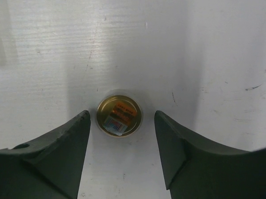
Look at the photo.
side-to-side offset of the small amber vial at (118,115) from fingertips Approximately 0.3 centimeters left.
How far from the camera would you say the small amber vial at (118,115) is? Depth: 13.8 centimeters.
